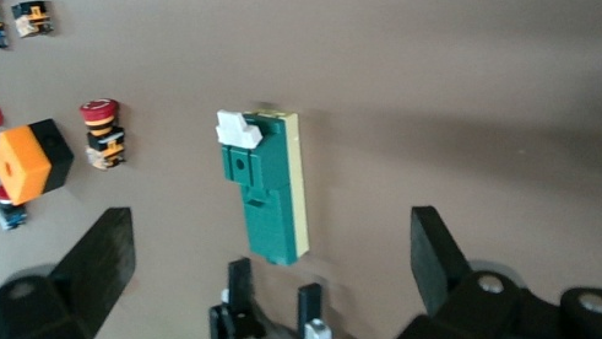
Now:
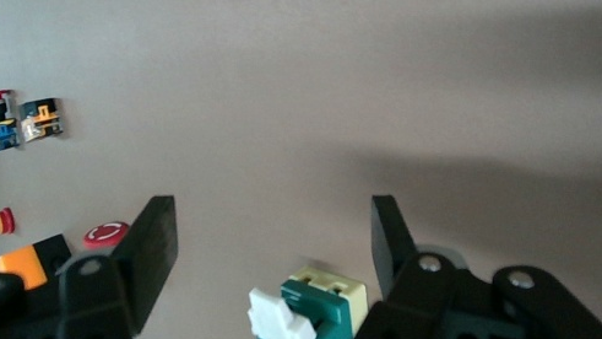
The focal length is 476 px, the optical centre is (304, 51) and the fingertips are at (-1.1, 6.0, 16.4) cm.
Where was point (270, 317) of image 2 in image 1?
[231, 125]
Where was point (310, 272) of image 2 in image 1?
[259, 109]
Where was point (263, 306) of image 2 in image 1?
[227, 119]
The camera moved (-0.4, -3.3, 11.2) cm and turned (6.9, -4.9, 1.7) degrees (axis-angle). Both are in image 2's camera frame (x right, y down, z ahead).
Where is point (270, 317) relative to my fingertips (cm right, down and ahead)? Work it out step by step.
Match in image 1: (231, 125)
Lens distortion: small
Without the rotation = (231, 125) rotated by (-6.9, 4.9, -1.7) degrees = (274, 186)
Disparity in y = 186 - 317 = -131 px
Pixels from centre = 186 - 51 = 135 px
Depth = (focal length * move down - pixels from centre * move ahead) / disparity = (476 * (-3.3) - 135 * 11.2) / (-131) = (-1570.8 - 1512) / (-131) = -3082.8 / (-131) = 23.5 cm
Right of the camera ≈ -1.7 cm
Down from the camera ≈ 13.3 cm
Offset = (right, down, depth) - fingertips = (-1.7, 13.3, 23.5) - (-1.1, 6.0, 16.4) = (-0.6, 7.3, 7.1) cm
Is that point where the fingertips would close? no
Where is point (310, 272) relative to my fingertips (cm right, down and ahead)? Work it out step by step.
Match in image 1: (259, 109)
Lens distortion: small
Without the rotation = (259, 109) rotated by (-6.9, 4.9, -1.7) degrees = (302, 169)
Disparity in y = 169 - 272 = -103 px
Pixels from centre = 169 - 51 = 118 px
Depth = (focal length * move down - pixels from centre * move ahead) / disparity = (476 * (-3.3) - 118 * 11.2) / (-103) = (-1570.8 - 1321.6) / (-103) = -2892.4 / (-103) = 28.1 cm
Right of the camera = (x - centre x) * depth / focal length = (310 - 304) * 28.1 / 476 = 0.4 cm
Down from the camera = (y - centre y) * depth / focal length = (272 - 51) * 28.1 / 476 = 13.0 cm
Offset = (right, down, depth) - fingertips = (0.4, 13.0, 28.1) - (-1.1, 6.0, 16.4) = (1.5, 7.0, 11.7) cm
Is that point where the fingertips would close? no
